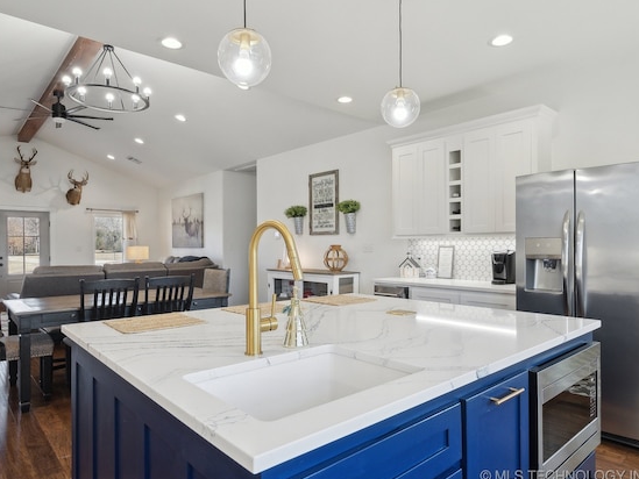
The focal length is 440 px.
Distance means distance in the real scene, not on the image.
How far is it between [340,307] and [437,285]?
5.78 feet

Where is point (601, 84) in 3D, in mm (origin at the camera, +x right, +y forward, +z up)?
(2183, 3415, 1204)

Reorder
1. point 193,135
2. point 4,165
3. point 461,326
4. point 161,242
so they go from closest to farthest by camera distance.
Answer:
point 461,326 → point 193,135 → point 4,165 → point 161,242

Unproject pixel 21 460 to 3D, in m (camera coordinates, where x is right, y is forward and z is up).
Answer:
(-1.72, 2.53, -1.28)

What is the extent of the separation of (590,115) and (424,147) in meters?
1.37

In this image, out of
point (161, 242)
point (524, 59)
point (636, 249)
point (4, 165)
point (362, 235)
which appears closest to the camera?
point (636, 249)

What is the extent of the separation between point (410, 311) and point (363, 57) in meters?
2.02

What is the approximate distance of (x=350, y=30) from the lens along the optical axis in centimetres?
285

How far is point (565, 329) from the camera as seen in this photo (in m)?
1.66

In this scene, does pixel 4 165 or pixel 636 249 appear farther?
pixel 4 165

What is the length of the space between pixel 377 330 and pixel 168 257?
353 inches

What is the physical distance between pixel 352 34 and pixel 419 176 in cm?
176

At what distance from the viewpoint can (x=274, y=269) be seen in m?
6.29

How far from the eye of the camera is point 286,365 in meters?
1.32

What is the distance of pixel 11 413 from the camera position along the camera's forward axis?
10.6 ft

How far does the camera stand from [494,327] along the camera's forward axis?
1704mm

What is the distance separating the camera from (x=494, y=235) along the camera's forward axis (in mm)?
3840

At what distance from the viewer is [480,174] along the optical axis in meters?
3.82

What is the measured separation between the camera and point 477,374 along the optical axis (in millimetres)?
1148

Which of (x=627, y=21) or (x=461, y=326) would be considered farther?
(x=627, y=21)

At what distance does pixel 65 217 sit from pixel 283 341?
9.85 m

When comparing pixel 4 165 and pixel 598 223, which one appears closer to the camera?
pixel 598 223

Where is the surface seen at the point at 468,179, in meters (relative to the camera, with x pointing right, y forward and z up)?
(1.32, 3.90, 0.53)
